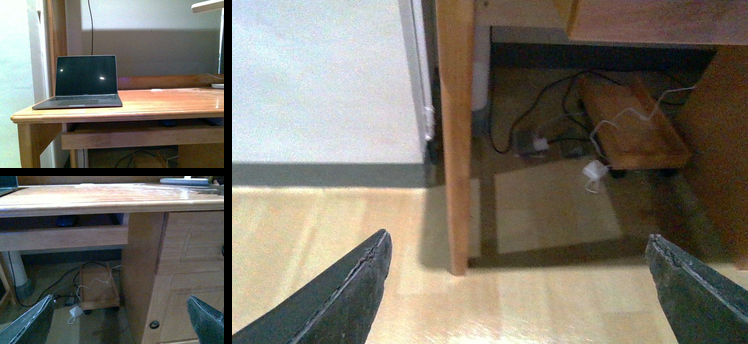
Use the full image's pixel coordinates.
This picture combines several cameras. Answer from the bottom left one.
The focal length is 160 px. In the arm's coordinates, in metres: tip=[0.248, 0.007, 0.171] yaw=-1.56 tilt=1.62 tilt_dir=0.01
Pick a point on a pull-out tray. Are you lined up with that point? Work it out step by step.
Pull-out tray: at (52, 238)
Where the gripper would land if lowered straight down: (118, 304)
Gap right in the picture ≈ -0.143 m
Gap up in the picture ≈ 0.310 m
Picture right, in the arm's axes = (cos(yaw), sin(yaw)) = (cos(-1.56), sin(-1.56)) = (0.011, -1.000)
Picture up, in the arm's axes = (-sin(yaw), cos(yaw)) = (1.000, 0.011)
Move = gap right × picture right + gap up × picture up = -0.143 × (0.011, -1.000) + 0.310 × (1.000, 0.011) = (0.308, 0.146) m
Target = tip + move = (0.248, 0.007) + (0.308, 0.146) = (0.556, 0.153) m
Distance to move = √(0.308² + 0.146²) = 0.341 m
Lined up (within 0.02 m)? 0.341 ≥ 0.02, so no
